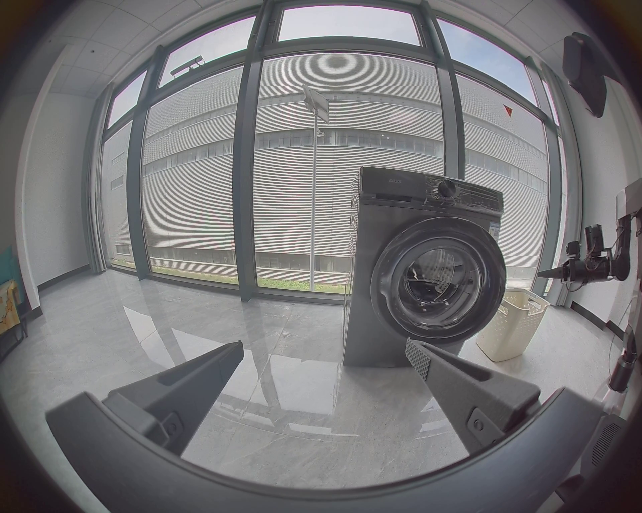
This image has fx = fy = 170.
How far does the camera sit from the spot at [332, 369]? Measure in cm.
Roughly 71.0 centimetres.
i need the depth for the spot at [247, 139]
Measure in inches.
I'd estimate 39.8 inches.
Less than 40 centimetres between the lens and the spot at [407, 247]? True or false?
False.
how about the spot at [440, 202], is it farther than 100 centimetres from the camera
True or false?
False.
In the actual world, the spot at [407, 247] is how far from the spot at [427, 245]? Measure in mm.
About 76 millimetres.
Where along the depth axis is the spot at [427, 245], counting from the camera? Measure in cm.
About 54.1 centimetres.
